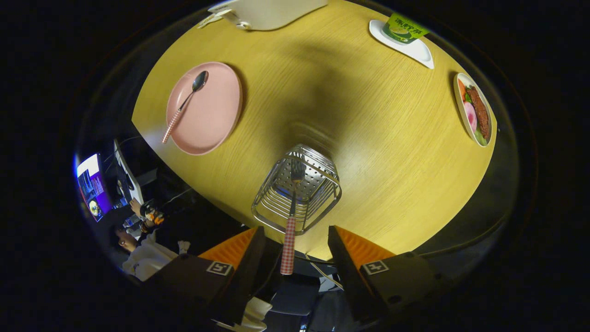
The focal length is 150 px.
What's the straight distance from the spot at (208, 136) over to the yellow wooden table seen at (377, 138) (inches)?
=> Estimated: 12.0 inches.
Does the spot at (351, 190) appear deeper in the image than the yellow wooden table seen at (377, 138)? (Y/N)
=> Y
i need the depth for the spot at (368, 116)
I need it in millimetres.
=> 201 millimetres from the camera.
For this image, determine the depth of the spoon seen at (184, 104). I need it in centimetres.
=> It's about 22.2 centimetres away.
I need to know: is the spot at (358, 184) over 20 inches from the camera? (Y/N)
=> N
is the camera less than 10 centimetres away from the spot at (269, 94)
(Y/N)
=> N
